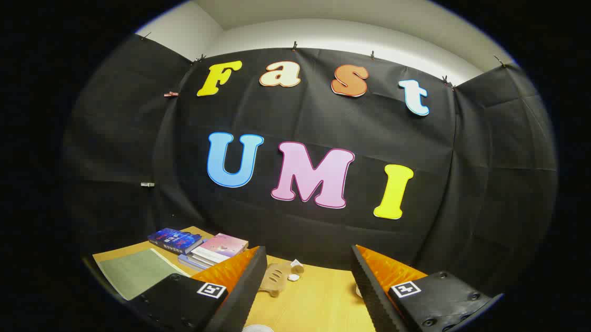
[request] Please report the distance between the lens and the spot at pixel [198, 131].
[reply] 36.5 inches or so.
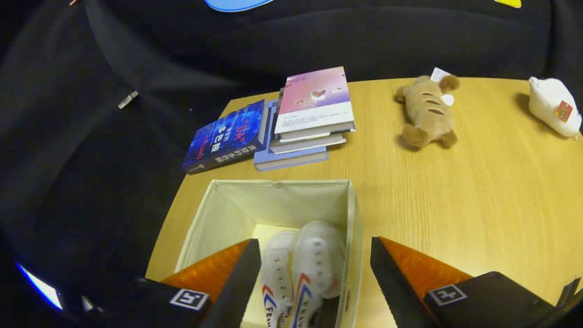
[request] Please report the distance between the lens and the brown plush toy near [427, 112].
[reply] 15.1 inches or so.
